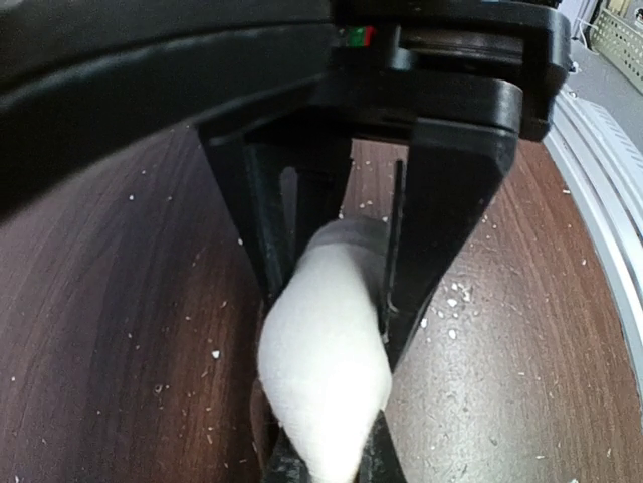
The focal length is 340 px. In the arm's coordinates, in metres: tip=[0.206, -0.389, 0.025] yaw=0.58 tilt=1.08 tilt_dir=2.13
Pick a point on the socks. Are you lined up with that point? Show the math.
Socks: at (324, 362)
Spot straight below the gripper: (333, 424)
Error right in the picture ≈ -0.003 m
Error up in the picture ≈ 0.010 m
Picture right, in the arm's axes = (cos(yaw), sin(yaw)) = (cos(0.58), sin(0.58)) = (0.836, 0.548)
Picture up, in the arm's axes = (-sin(yaw), cos(yaw)) = (-0.548, 0.836)
Move = error right × picture right + error up × picture up = -0.003 × (0.836, 0.548) + 0.010 × (-0.548, 0.836) = (-0.008, 0.007) m
Goal = tip + move = (0.206, -0.389) + (-0.008, 0.007) = (0.198, -0.382) m
Distance to move = √((-0.008)² + 0.007²) = 0.011 m
Lined up (within 0.02 m)? 0.011 < 0.02, so yes
